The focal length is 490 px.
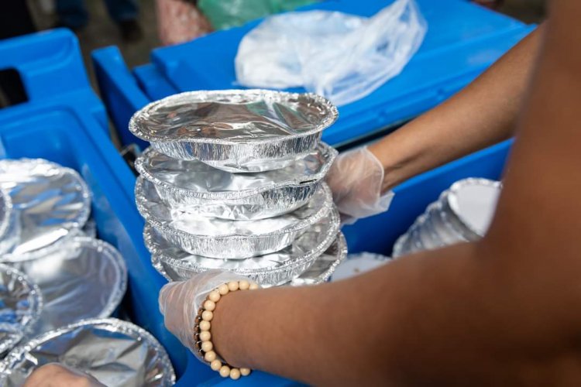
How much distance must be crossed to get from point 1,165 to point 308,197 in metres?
0.71

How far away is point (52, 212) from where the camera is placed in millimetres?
961

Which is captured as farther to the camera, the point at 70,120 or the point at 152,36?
the point at 152,36

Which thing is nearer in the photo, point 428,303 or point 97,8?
point 428,303

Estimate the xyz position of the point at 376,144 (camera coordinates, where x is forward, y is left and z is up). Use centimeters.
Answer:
(84, -15, 8)

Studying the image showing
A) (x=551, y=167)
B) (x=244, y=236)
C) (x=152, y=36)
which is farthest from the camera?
(x=152, y=36)

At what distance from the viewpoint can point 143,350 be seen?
0.75 metres

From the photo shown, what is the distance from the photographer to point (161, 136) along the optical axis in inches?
23.7

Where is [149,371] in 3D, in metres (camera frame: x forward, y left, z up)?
(0.73, 0.21, -0.27)

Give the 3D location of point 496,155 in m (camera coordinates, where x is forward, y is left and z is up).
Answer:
(1.13, -0.48, 0.09)

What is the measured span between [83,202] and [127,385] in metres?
0.40

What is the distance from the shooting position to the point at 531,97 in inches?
10.9

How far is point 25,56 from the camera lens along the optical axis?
1.10 meters

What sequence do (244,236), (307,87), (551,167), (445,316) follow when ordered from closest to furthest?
(551,167) → (445,316) → (244,236) → (307,87)

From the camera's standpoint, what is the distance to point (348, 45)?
3.70 feet

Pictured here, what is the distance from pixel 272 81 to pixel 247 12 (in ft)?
1.69

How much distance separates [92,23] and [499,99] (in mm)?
2977

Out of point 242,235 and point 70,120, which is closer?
point 242,235

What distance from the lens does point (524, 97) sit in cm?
29

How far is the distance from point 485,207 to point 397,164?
0.96 feet

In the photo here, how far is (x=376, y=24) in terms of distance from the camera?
3.73 ft

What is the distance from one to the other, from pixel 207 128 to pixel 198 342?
265 mm

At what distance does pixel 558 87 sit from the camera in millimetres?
259
